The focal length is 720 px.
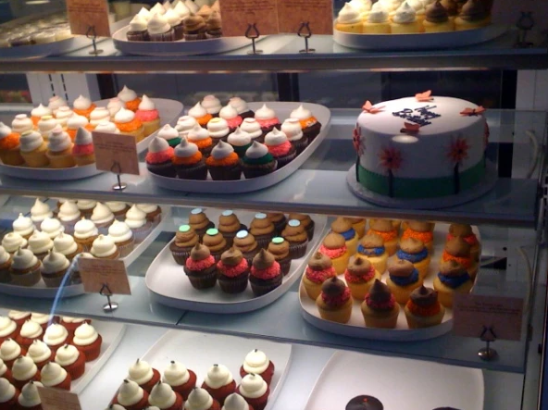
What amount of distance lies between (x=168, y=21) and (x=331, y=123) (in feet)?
2.32

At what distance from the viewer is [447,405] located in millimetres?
2512

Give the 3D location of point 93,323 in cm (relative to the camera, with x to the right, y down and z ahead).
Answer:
(-80, 52, 316)

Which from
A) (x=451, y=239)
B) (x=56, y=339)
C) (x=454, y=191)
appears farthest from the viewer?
(x=56, y=339)

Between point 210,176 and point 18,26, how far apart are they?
33.1 inches

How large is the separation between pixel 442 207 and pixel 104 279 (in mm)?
1202

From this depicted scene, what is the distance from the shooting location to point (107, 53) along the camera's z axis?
2.23m

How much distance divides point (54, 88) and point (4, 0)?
0.54m

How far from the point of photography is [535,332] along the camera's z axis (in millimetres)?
2192

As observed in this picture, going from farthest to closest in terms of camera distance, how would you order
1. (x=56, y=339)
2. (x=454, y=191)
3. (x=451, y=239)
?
(x=56, y=339), (x=451, y=239), (x=454, y=191)

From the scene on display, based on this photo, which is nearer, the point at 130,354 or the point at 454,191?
the point at 454,191

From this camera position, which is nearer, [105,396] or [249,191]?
[249,191]

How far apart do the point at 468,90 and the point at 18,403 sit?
2.09 metres

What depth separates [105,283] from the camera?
2499 mm

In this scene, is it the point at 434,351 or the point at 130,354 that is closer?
the point at 434,351

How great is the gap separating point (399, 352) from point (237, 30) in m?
1.04

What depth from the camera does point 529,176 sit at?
2.09m

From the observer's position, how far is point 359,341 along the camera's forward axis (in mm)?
2223

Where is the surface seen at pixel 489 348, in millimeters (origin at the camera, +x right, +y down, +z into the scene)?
(614, 410, 2078)

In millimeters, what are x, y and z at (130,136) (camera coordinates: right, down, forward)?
(-447, -214, 2256)

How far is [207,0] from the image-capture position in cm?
246

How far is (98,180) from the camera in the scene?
95.4 inches

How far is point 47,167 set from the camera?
2533 mm
